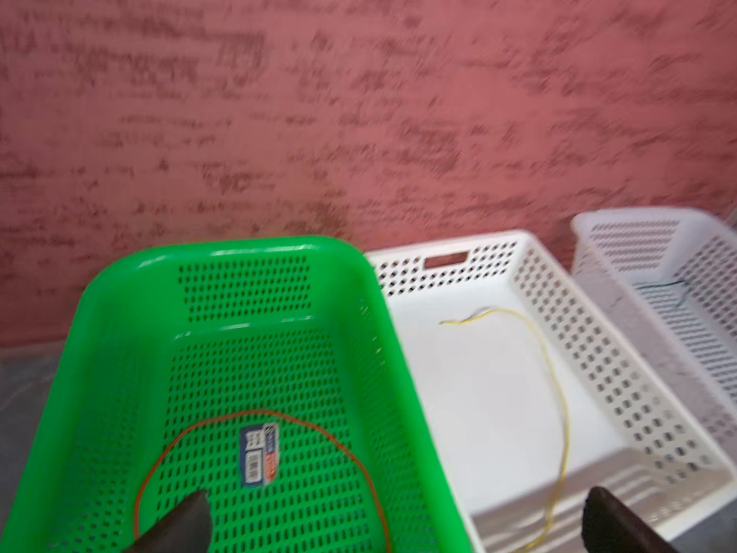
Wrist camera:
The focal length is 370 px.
(1) farther from camera: the surface at (33, 228) than the surface at (487, 232)? Yes or no?
Solution: no
(2) Can you tell how far the surface at (92, 430) is from the camera in centimeters? Roughly is fine. Leave out the unit.
Solution: 29
(3) The green perforated plastic basket at (237, 248) is how far from the camera in centimeters? Roughly is fine. Leave out the unit.
Solution: 41
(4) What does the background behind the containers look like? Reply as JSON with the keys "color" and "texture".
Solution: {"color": "reddish pink", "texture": "rough and streaked"}
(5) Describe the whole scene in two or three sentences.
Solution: Three open baskets with holes in their sides stand in a row in front of a reddish wall: a green one on the left and two whitish ones to its right. The green basket has a red cord and a small printed label in it, the middle one holds a yellow cord, and the right one has a thin dark greenish strand in it. Two dark gripper tips show at the bottom edge.
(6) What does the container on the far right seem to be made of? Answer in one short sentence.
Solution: It seems to be made of plastic.
